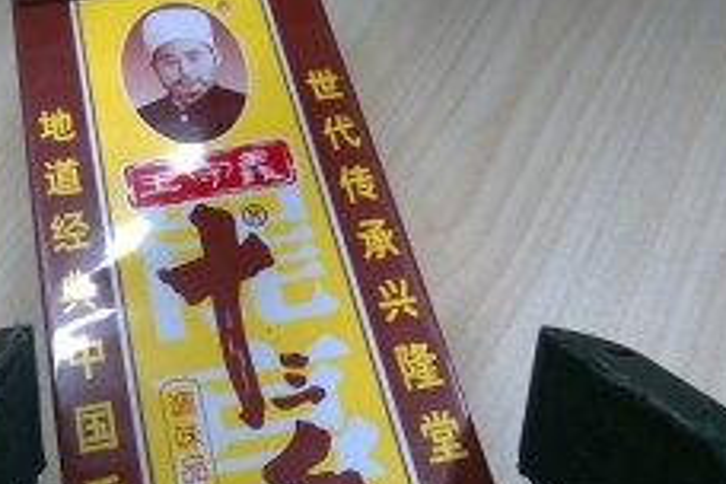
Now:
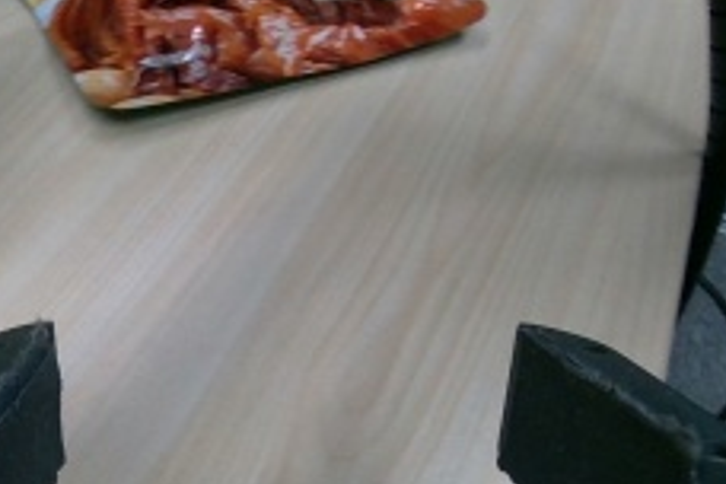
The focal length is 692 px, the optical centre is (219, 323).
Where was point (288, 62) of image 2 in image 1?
out of view
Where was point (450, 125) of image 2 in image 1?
out of view
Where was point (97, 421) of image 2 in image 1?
hidden
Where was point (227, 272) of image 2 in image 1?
hidden
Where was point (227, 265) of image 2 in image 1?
hidden
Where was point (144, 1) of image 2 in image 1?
out of view
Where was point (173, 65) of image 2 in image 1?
out of view
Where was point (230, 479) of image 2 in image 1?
hidden
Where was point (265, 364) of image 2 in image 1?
hidden
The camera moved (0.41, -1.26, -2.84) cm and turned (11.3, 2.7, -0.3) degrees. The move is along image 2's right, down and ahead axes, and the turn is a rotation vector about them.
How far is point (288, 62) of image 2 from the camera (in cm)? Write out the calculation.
Match in image 1: out of view, so can't triangulate
Estimated depth ≈ 24.4 cm
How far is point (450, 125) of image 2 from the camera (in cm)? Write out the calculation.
Match in image 1: out of view, so can't triangulate
Estimated depth ≈ 23.9 cm
